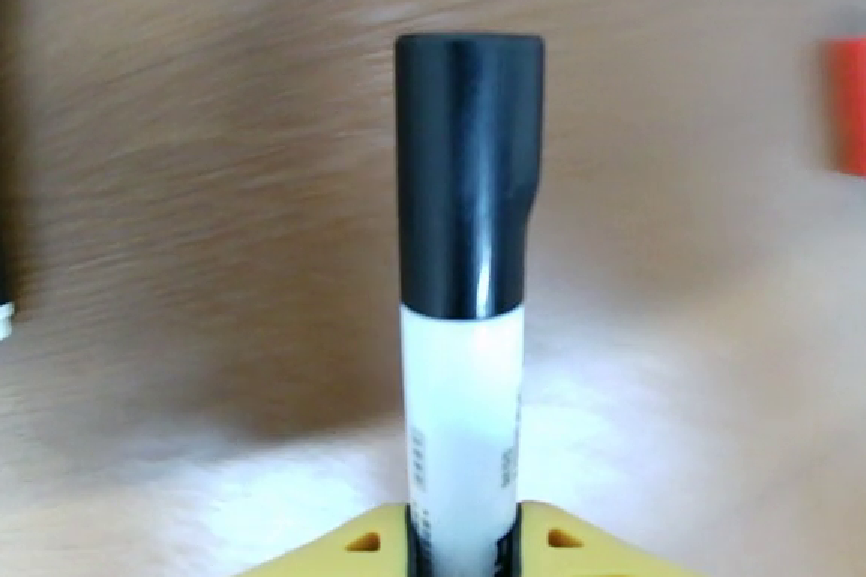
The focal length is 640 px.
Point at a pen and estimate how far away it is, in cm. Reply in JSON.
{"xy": [469, 397], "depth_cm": 7.0}
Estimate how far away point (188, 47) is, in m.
0.109
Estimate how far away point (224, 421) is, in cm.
11.6
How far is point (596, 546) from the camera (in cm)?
7.5
